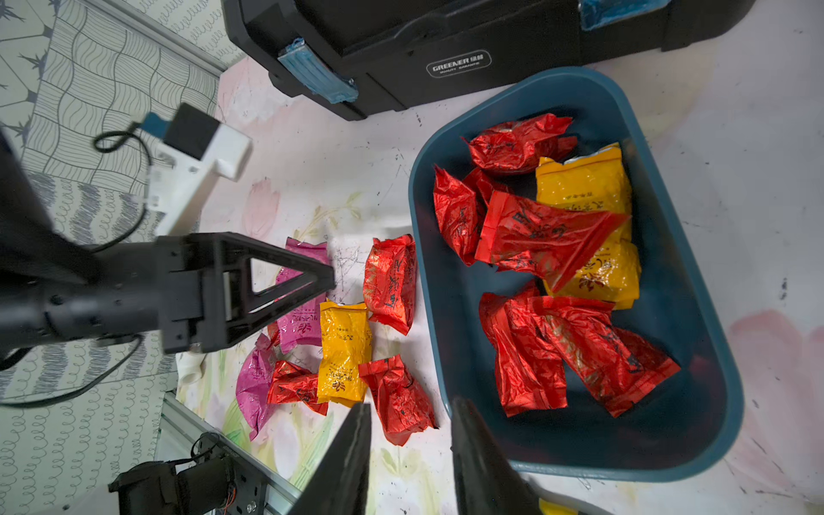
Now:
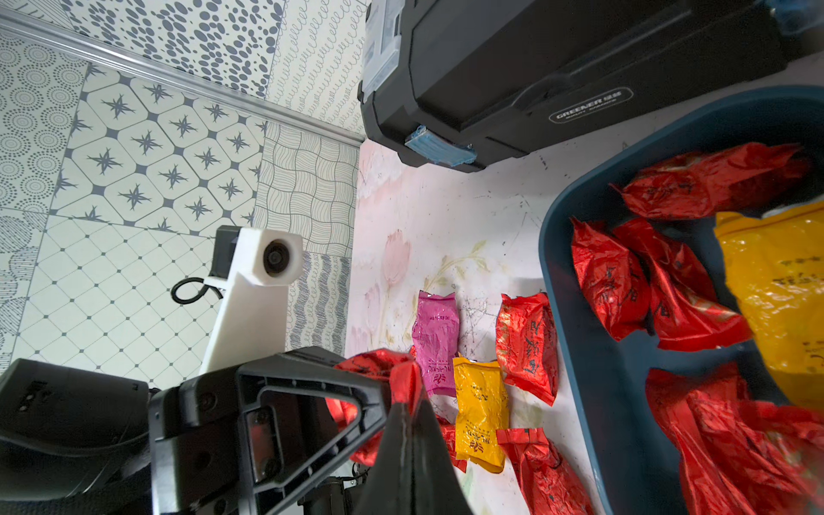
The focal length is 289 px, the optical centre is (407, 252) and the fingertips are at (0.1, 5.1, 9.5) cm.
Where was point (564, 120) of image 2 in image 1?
[438, 74]
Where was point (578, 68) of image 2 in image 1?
[453, 11]
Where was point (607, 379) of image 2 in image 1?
[453, 303]
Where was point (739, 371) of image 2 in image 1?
[536, 285]
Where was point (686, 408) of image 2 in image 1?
[503, 312]
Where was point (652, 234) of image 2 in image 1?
[489, 183]
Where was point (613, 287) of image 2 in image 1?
[465, 222]
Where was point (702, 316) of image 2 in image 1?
[519, 243]
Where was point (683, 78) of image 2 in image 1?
[521, 58]
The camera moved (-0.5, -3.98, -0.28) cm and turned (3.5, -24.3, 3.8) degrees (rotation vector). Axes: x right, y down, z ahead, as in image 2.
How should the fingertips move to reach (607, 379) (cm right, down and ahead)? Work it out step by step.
Match in image 1: (453, 303)
Lens distortion: small, but non-square pixels can throw off triangulation
Depth by eye: about 22.1 cm
Right of the camera: about 15.3 cm
Down from the camera: about 9.1 cm
Offset = (right, down, depth) - fingertips = (15.3, 9.1, 22.1) - (0.1, 5.1, 9.5) = (15.2, 4.0, 12.6) cm
Between the fingers? no
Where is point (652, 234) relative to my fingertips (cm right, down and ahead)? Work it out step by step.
Match in image 1: (489, 183)
Lens distortion: small
With the camera's turn undone = (489, 183) rotated by (-3.5, 24.3, -3.8) degrees = (642, 176)
Shift in y = 176 - 234 = -58 px
Pixels from centre = 176 - 252 = -76 px
Depth = (focal length * move down - pixels from centre * move ahead) / shift = (289 * (-3.98) - (-76) * (-0.28)) / (-58) = (-1150.22 - 21.28) / (-58) = -1171.5 / (-58) = 20.2 cm
Right of the camera: about 17.2 cm
Down from the camera: about -1.1 cm
Offset = (right, down, depth) - fingertips = (17.2, -1.1, 20.2) - (0.1, 5.1, 9.5) = (17.1, -6.2, 10.7) cm
Between the fingers? no
